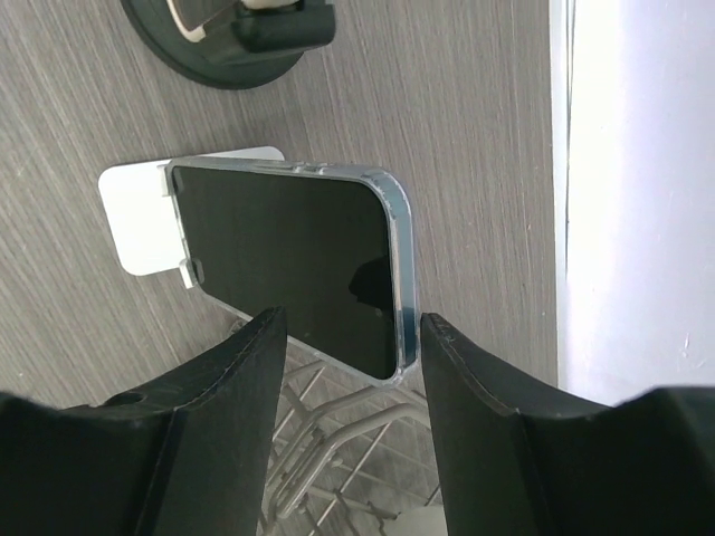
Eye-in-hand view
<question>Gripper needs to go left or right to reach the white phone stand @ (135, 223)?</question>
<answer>left</answer>
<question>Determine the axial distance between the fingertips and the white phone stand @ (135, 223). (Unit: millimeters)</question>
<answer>103</answer>
